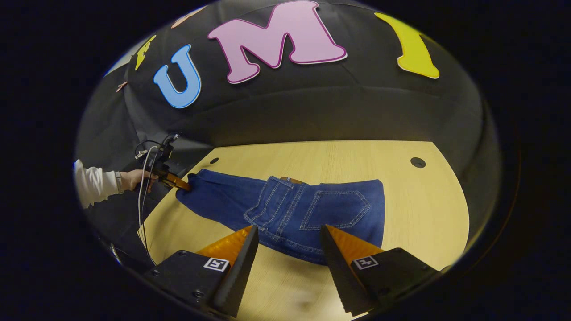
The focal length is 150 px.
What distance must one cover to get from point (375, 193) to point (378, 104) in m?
0.29

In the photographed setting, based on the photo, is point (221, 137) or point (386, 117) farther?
point (221, 137)

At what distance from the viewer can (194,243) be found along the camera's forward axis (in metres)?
0.28

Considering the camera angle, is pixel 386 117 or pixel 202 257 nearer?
pixel 202 257

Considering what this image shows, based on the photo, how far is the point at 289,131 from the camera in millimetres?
524

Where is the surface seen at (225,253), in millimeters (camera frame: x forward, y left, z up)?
(82, 47, -78)

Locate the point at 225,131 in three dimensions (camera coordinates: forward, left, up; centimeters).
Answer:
(59.3, 27.9, 16.7)

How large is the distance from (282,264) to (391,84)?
56.5 cm

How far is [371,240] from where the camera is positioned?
171 millimetres

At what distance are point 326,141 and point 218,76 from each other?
1.571 feet

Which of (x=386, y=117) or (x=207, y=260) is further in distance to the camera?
(x=386, y=117)

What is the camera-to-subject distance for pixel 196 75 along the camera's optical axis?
34.8cm

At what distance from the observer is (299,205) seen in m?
0.29

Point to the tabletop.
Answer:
[428, 209]

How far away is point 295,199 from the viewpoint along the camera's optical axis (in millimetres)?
305

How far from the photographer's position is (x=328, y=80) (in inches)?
12.47

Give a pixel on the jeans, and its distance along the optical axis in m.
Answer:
[285, 214], 0.286 m

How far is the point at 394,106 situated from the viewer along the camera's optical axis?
31.0cm

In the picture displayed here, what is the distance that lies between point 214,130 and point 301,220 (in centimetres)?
58.0
